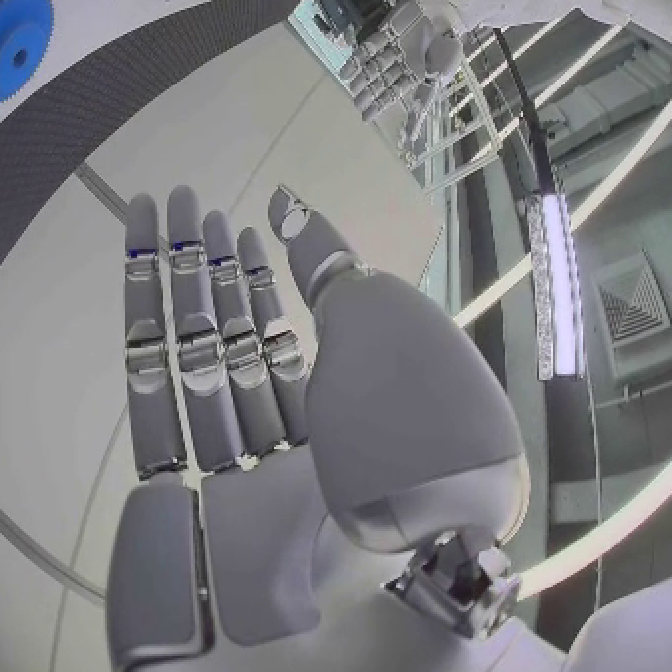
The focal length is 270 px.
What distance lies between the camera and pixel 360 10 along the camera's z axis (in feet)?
3.978

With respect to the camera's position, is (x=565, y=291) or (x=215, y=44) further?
(x=565, y=291)

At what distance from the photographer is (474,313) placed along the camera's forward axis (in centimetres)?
157.3

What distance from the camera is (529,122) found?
0.513m

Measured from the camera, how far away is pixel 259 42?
79.8cm

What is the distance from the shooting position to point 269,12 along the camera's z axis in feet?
1.252

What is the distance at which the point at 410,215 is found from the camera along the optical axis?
138.6 cm

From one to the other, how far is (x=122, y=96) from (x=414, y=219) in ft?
4.681

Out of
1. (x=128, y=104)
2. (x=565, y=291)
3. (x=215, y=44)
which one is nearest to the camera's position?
(x=128, y=104)

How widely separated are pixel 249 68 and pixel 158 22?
36.07 inches

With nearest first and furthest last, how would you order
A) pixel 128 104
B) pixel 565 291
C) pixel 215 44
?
pixel 128 104, pixel 215 44, pixel 565 291

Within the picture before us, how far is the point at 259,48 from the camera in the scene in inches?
31.91

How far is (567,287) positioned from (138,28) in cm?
82.1

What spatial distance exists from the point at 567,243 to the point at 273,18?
82.4 cm

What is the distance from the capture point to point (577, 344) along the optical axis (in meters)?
0.450

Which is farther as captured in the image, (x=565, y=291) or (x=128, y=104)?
(x=565, y=291)

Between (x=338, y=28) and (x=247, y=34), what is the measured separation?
1479 mm

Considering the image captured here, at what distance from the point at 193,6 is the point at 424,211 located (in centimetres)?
142.7

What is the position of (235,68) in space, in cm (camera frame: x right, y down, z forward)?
(-41.4, -84.0, 80.0)

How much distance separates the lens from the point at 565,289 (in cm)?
47.9

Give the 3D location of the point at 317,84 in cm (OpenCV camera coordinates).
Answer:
(-9.1, -91.3, 99.4)

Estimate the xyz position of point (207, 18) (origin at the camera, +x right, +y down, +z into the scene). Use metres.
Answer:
(-0.184, -0.342, 0.234)
